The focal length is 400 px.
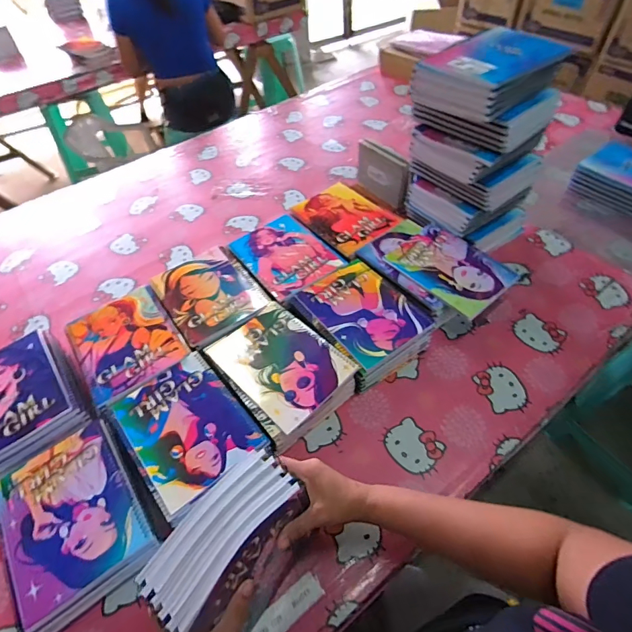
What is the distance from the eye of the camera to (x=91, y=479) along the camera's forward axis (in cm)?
53.2

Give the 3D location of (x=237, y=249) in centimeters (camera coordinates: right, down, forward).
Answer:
(-15.8, -13.4, 80.0)

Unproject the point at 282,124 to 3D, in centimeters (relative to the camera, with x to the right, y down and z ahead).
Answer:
(-10.9, -61.4, 127.7)

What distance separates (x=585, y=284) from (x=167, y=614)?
85.1 cm

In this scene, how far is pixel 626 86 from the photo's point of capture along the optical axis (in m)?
1.760

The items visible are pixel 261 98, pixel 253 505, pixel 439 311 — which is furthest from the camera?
pixel 261 98

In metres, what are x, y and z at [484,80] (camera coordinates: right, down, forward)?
(0.255, -0.356, 0.603)

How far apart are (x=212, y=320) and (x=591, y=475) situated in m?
1.349

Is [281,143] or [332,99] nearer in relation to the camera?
[281,143]

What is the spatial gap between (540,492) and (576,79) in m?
1.873

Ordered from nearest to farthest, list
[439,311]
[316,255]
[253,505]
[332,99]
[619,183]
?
[253,505] → [439,311] → [316,255] → [619,183] → [332,99]

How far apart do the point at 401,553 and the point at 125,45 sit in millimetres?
1992

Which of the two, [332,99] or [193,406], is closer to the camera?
[193,406]

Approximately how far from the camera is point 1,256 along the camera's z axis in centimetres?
94.3

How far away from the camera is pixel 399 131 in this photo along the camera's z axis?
3.854ft

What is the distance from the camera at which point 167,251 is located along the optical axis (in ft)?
3.015

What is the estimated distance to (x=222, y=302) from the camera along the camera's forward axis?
71.3cm

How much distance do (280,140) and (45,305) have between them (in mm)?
776

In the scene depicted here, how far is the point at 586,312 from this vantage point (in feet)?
2.423

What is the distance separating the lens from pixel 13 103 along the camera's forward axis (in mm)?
1681

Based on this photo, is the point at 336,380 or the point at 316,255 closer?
the point at 336,380

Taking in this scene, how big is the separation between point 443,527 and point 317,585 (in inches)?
7.71

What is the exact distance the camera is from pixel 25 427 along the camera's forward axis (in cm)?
59.0
